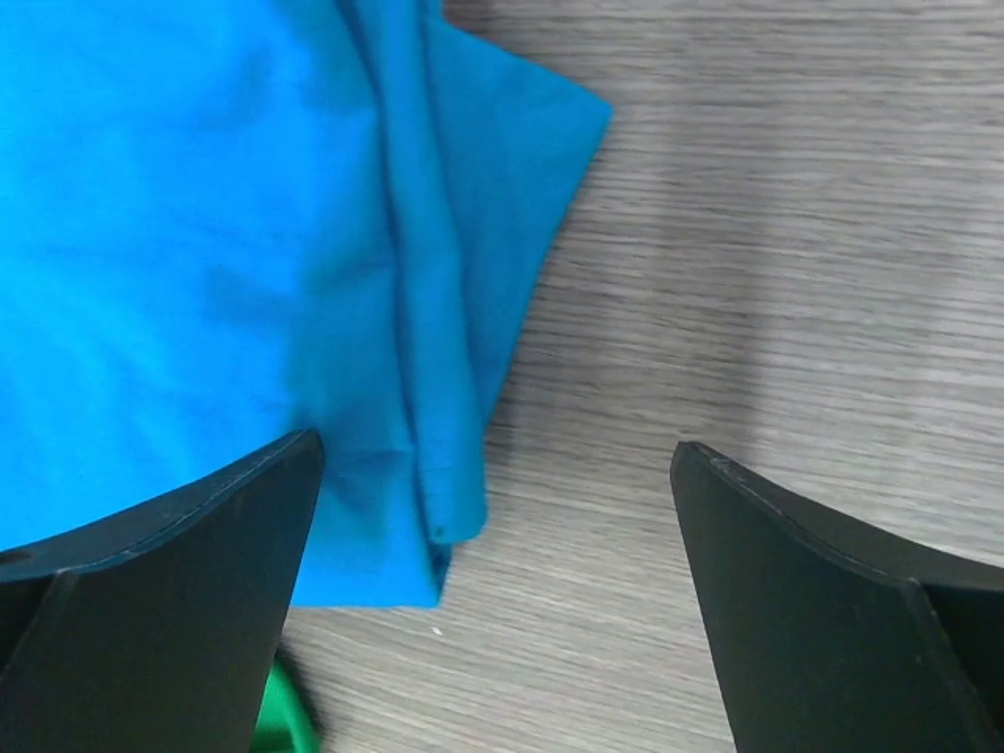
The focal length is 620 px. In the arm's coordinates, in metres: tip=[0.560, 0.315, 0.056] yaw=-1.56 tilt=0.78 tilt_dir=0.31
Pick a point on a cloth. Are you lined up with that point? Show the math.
Cloth: at (280, 210)
Where the gripper would land if it went straight down: (522, 425)
Error right in the picture ~ -0.040 m
Error up in the picture ~ 0.055 m
Picture right, in the arm's axes = (cos(yaw), sin(yaw)) = (cos(-1.56), sin(-1.56)) = (0.011, -1.000)
Picture up, in the arm's axes = (-sin(yaw), cos(yaw)) = (1.000, 0.011)
Move = error right * picture right + error up * picture up = -0.040 * (0.011, -1.000) + 0.055 * (1.000, 0.011) = (0.055, 0.041) m
Target = tip + move = (0.560, 0.315) + (0.055, 0.041) = (0.615, 0.356) m
Length of the move = sqrt(0.055**2 + 0.041**2) = 0.069 m
Lined up (within 0.02 m)? 0.069 >= 0.02, so no
